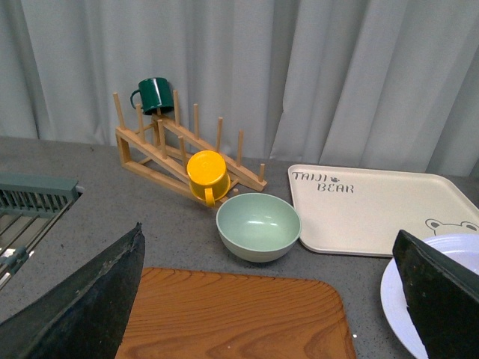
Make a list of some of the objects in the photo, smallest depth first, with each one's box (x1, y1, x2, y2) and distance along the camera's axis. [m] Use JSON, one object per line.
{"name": "brown wooden board", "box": [116, 268, 356, 359], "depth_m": 0.381}
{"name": "yellow mug", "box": [187, 150, 231, 207], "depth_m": 0.508}
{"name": "green bowl", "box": [216, 193, 302, 263], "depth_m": 0.530}
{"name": "beige bear tray", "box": [288, 165, 479, 257], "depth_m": 0.600}
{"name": "gray dish rack", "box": [0, 172, 79, 289], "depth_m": 0.636}
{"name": "dark green mug", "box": [130, 78, 174, 115], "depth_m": 0.662}
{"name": "wooden mug rack", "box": [113, 90, 267, 206], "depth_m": 0.711}

